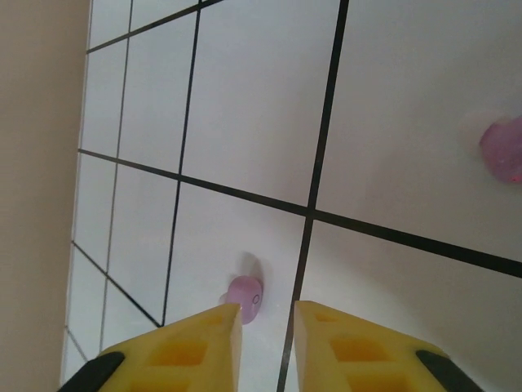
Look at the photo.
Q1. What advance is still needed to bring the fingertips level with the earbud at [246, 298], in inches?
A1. 1.6 inches

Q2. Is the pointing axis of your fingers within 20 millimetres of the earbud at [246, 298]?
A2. no

